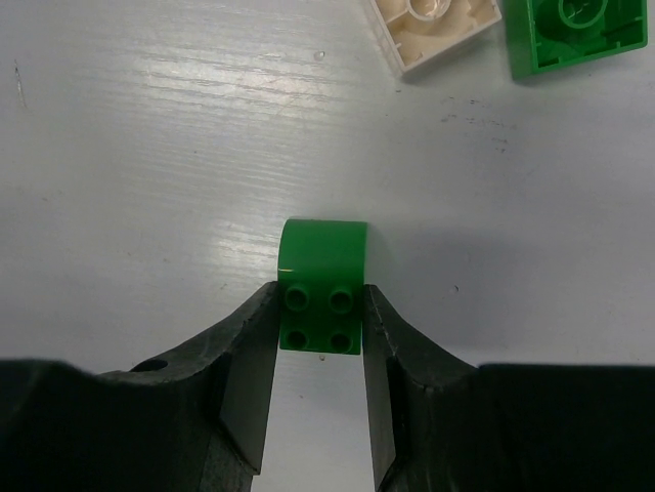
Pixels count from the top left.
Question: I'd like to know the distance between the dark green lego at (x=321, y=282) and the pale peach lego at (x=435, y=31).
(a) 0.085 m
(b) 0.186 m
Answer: (a)

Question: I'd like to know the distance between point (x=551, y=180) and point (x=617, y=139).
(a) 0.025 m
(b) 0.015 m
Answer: (a)

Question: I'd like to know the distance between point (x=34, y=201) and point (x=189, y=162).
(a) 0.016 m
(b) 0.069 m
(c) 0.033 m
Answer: (b)

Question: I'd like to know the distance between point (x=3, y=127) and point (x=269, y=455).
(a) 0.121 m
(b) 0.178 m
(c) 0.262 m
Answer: (b)

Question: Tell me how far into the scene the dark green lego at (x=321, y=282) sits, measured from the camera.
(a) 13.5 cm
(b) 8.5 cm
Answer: (a)

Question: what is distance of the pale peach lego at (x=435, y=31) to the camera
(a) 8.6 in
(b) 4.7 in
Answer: (b)

